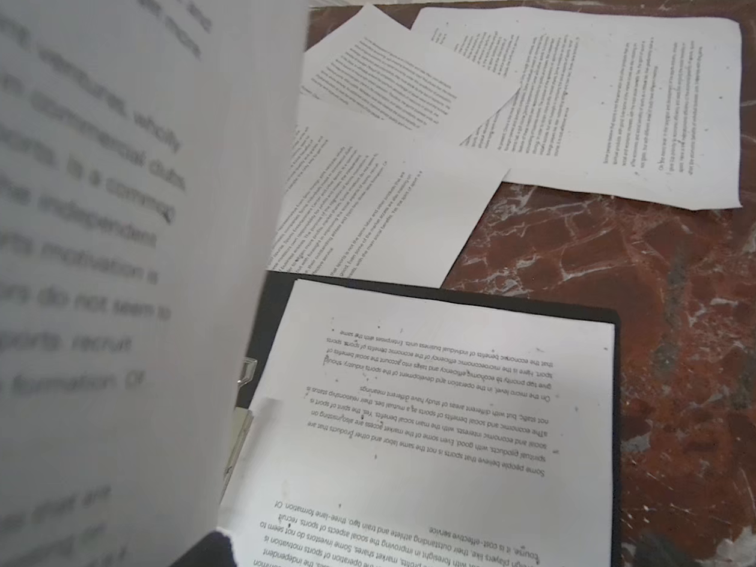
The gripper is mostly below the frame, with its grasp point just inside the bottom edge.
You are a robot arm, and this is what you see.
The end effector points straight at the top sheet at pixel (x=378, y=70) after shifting 4.4 cm to the left and 11.3 cm up.
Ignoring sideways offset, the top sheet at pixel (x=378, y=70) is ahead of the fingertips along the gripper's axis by 38.8 cm.
